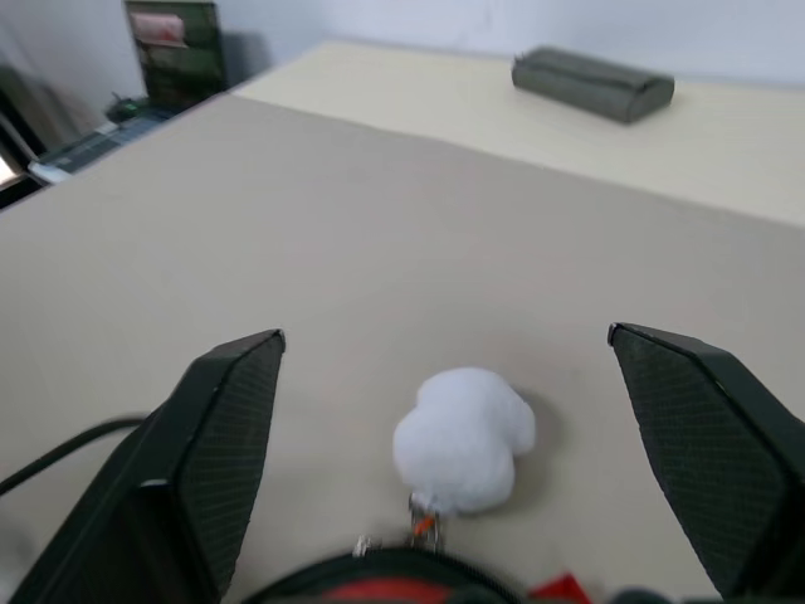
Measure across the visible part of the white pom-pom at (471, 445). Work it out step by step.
Actual size ≈ 5.3 cm
Endpoints: (408, 414), (513, 467)
Size in the image = √((513 - 408)² + (467 - 414)²) = 118 px
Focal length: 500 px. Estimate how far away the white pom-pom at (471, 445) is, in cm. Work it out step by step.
Distance = focal length × actual size / size in the image = 500 × 5.3 / 118 = 22.5 cm
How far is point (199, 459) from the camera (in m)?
0.063
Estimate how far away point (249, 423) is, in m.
0.081
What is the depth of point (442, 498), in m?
0.221
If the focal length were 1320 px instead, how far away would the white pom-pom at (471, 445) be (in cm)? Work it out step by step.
Distance = focal length × actual size / size in the image = 1320 × 5.3 / 118 = 59.3 cm
